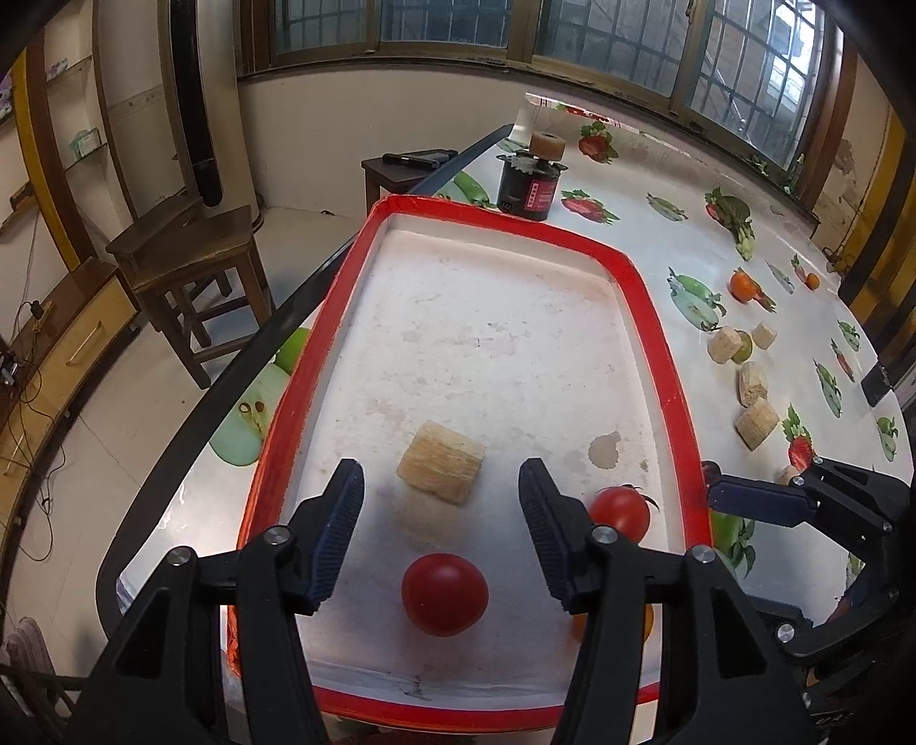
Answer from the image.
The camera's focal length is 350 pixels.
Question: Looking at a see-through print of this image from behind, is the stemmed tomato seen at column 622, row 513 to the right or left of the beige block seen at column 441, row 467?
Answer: left

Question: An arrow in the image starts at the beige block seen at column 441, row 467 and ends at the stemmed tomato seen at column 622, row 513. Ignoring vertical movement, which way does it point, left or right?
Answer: right

